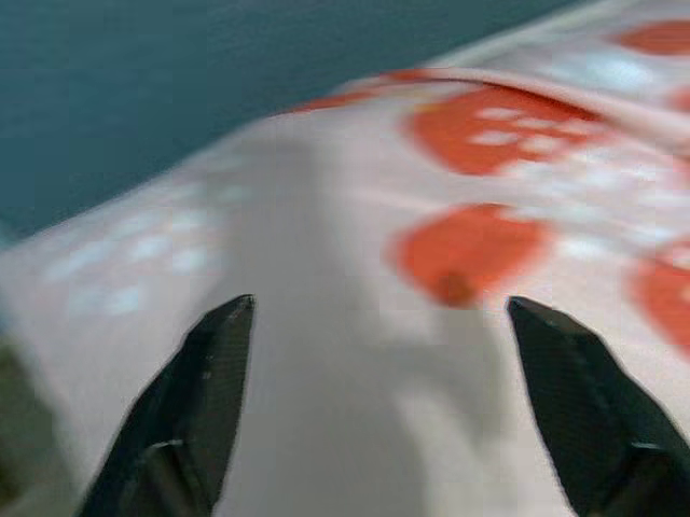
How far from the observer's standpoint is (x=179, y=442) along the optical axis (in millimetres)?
64

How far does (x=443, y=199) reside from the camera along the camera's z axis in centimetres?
16.5

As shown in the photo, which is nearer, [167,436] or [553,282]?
[167,436]

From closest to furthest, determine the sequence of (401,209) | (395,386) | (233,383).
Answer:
(233,383), (395,386), (401,209)

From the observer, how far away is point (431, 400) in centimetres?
11.6

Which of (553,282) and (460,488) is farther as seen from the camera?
(553,282)

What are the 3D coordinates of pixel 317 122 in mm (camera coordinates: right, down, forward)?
(-13, -63, 208)

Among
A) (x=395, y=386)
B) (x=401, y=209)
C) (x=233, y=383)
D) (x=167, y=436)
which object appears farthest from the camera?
(x=401, y=209)

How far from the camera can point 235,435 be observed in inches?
3.44

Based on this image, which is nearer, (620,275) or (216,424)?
(216,424)

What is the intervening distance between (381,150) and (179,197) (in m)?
0.091

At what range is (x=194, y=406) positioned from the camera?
0.229 feet

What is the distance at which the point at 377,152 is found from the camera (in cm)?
18.6

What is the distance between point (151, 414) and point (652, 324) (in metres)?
0.135

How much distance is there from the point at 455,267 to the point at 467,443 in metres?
0.056

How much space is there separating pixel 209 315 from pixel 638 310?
12.3 cm

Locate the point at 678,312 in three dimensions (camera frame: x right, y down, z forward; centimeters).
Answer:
(9.9, 1.7, 12.9)

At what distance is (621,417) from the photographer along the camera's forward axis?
0.227ft

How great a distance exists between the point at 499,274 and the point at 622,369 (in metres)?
0.064

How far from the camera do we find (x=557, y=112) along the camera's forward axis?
0.647 ft

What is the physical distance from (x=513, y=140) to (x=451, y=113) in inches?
1.26

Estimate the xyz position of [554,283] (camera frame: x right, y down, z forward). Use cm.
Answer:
(6.6, 0.9, 13.7)

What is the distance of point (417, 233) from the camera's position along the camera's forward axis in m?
0.154
